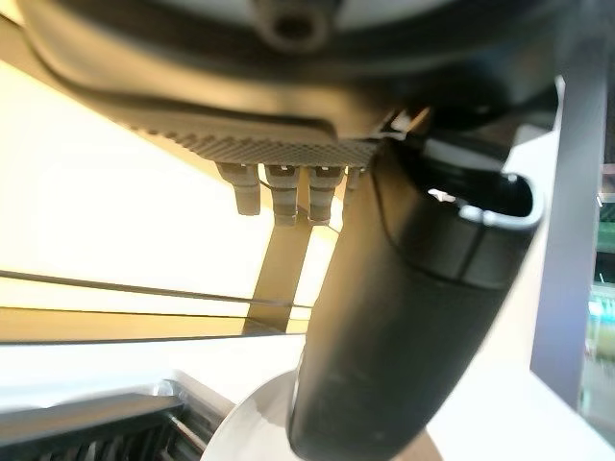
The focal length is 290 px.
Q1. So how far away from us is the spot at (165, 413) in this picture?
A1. 28.5 cm

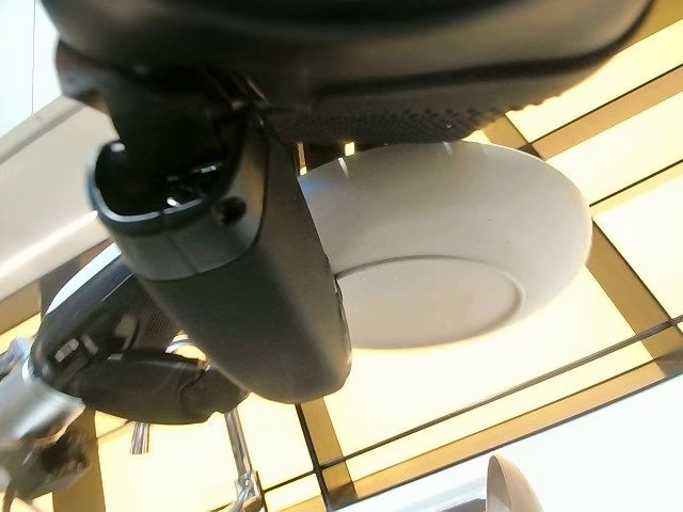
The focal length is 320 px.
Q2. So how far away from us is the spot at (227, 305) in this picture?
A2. 6.4 cm

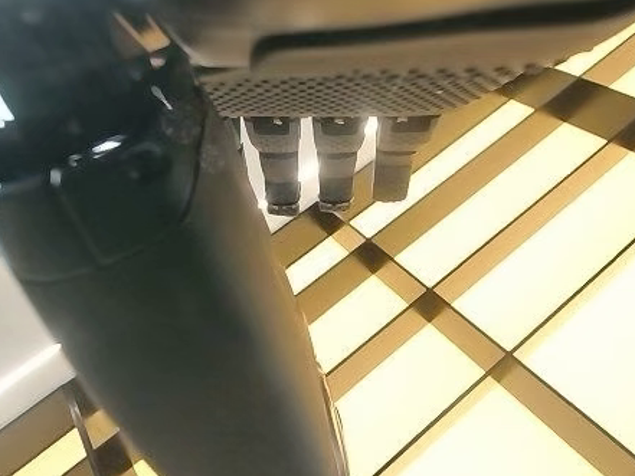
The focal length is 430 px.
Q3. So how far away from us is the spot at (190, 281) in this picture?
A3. 5.3 cm

